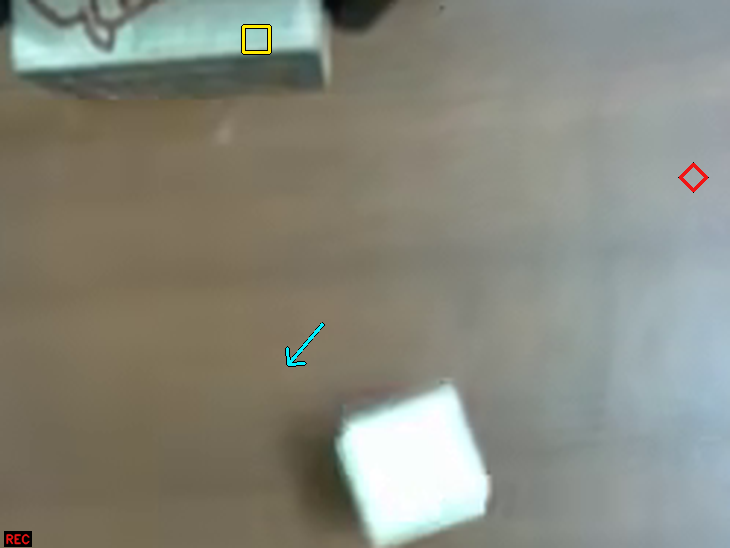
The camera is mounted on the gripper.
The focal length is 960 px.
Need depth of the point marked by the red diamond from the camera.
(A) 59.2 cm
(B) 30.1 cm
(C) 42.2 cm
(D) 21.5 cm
B

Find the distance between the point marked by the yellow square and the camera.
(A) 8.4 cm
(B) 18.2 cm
A

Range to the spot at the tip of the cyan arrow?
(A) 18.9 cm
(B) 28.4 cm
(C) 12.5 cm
B

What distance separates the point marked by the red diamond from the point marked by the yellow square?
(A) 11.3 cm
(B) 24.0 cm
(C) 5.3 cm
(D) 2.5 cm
B

